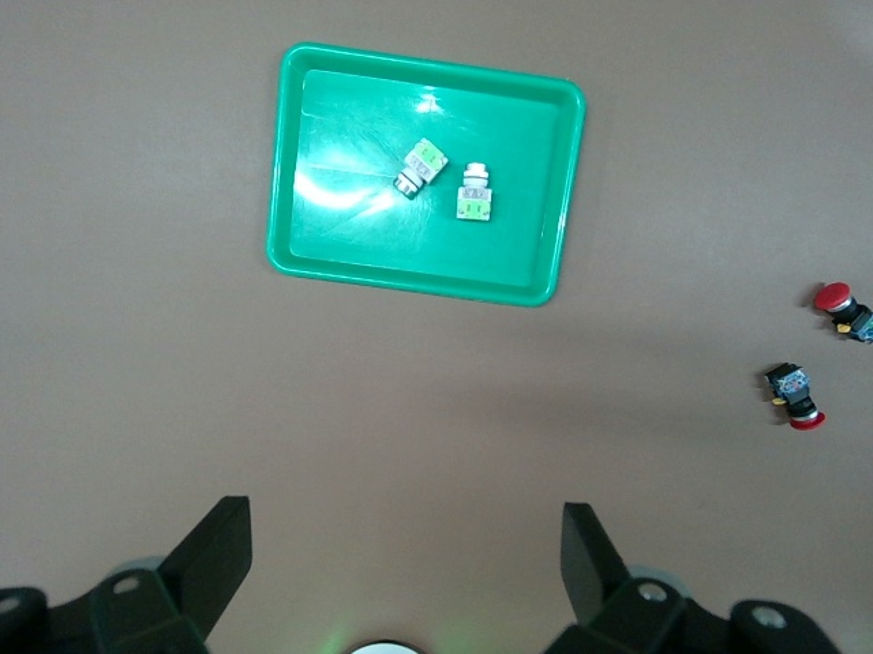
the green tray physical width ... 33.8 cm
